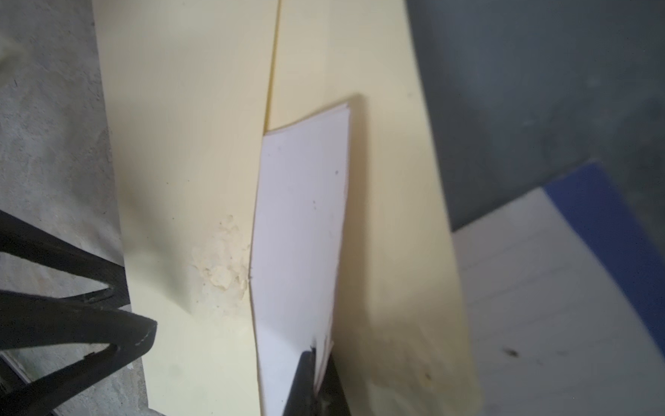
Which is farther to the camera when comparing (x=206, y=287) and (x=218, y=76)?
(x=206, y=287)

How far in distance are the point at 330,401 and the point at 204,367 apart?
3.91 inches

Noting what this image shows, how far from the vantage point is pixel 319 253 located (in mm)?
90

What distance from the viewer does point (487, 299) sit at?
7.5 cm

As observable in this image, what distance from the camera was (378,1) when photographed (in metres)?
0.073

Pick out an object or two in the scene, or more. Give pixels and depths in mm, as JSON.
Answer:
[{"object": "cream envelope", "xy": [188, 133], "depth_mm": 106}, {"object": "white letter", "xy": [301, 230], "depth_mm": 92}]

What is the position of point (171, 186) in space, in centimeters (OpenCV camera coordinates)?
(-7.7, -1.0, 11.5)

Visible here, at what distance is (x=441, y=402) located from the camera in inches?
3.29

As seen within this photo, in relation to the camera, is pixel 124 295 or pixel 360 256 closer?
pixel 360 256

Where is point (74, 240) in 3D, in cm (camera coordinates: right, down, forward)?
(-18.1, 2.1, 16.1)

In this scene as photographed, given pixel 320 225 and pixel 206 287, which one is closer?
pixel 320 225

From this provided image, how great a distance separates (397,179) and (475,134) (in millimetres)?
22

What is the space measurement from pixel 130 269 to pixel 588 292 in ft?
0.651

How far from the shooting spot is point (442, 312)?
0.080 meters

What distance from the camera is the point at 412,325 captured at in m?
0.083

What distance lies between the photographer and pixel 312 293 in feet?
0.307

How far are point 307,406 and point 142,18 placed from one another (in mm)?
152

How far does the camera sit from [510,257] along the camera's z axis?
0.072 meters
